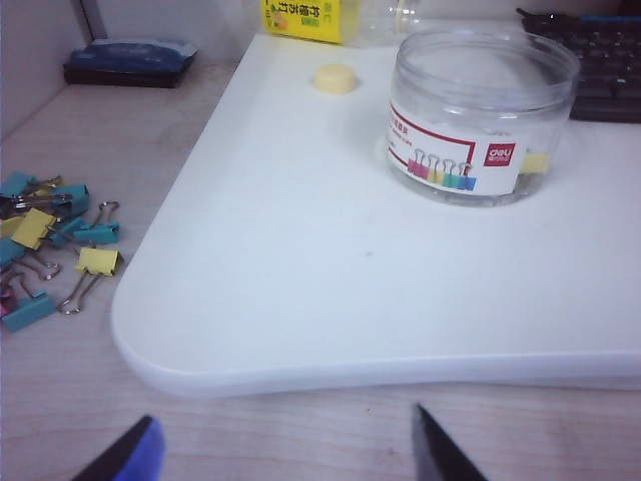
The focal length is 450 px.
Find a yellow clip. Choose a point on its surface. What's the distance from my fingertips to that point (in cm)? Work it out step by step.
Where the fingertips would meet: at (284, 424), depth ≈ 9.5 cm
Yellow clip: at (36, 220), depth ≈ 30.8 cm
Forward = object depth − fingertip depth = 30.8 − 9.5 = 21.3 cm
Right of the fingertips ≈ -18.8 cm
Down from the fingertips ≈ -5.2 cm
Straight-line distance = √(forward² + right² + down²) = √(21.3² + (-18.8)² + (-5.2)²) = 28.9 cm
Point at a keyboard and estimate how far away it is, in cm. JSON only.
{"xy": [606, 42], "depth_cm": 37.1}
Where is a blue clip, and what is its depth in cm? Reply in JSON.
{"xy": [72, 207], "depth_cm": 33.5}
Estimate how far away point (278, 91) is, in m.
0.374
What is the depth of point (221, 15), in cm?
53.8
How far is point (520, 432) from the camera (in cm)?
22.0
